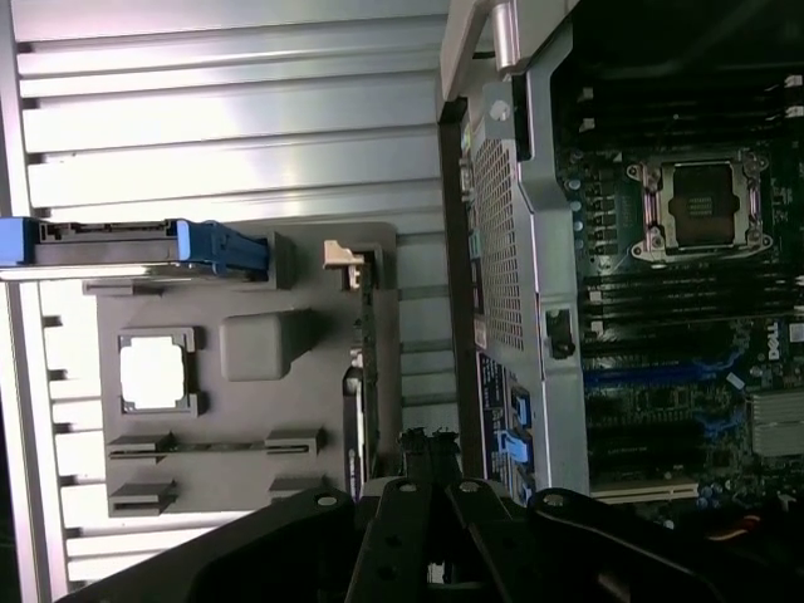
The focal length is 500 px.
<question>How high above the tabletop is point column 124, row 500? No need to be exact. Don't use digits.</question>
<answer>Three centimetres</answer>
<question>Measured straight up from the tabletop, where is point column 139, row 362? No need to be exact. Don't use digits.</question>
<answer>Two centimetres</answer>
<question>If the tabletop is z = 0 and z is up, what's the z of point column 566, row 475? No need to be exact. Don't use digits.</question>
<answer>Fifteen centimetres</answer>
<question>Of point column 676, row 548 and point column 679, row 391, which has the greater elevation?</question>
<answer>Point column 676, row 548</answer>
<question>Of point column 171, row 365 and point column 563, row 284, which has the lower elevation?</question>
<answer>Point column 171, row 365</answer>
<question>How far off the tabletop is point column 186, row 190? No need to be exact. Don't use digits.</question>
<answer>Zero centimetres</answer>
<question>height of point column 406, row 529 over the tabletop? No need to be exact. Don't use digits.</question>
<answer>Twenty-six centimetres</answer>
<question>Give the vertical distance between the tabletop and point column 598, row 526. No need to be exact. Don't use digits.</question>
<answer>Twenty-six centimetres</answer>
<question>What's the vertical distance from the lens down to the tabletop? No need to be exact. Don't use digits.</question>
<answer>Thirty-five centimetres</answer>
